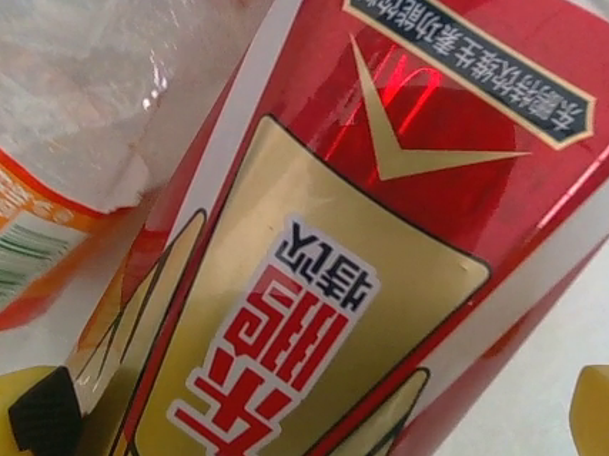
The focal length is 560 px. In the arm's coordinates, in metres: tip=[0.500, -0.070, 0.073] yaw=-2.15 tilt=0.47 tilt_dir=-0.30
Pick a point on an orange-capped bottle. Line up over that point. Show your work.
Orange-capped bottle: at (43, 131)
Where the gripper would land: (324, 395)
Offset right in the image ≈ -0.046 m
Offset up in the image ≈ 0.044 m
Image right, in the arm's axes = (cos(yaw), sin(yaw)) = (cos(-2.15), sin(-2.15)) = (-0.547, -0.837)
Image up, in the arm's axes = (-sin(yaw), cos(yaw)) = (0.837, -0.547)
Move = offset right · image right + offset up · image up = -0.046 · (-0.547, -0.837) + 0.044 · (0.837, -0.547) = (0.062, 0.014) m
New position = tip + move = (0.500, -0.070) + (0.062, 0.014) = (0.562, -0.056) m
Length of the move = √(0.062² + 0.014²) = 0.064 m
Lined up before the move (within 0.02 m)? 0.064 ≥ 0.02, so no
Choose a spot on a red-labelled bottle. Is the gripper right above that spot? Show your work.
Red-labelled bottle: at (343, 274)
Where the gripper would land: (324, 395)
Offset right in the image ≈ 0.005 m
Offset up in the image ≈ 0.023 m
Image right, in the arm's axes = (cos(yaw), sin(yaw)) = (cos(-2.15), sin(-2.15)) = (-0.547, -0.837)
Image up, in the arm's axes = (-sin(yaw), cos(yaw)) = (0.837, -0.547)
Move = offset right · image right + offset up · image up = 0.005 · (-0.547, -0.837) + 0.023 · (0.837, -0.547) = (0.017, -0.017) m
New position = tip + move = (0.500, -0.070) + (0.017, -0.017) = (0.517, -0.087) m
Length of the move = √(0.017² + (-0.017)²) = 0.024 m
Lined up (within 0.02 m)? 0.024 ≥ 0.02, so no
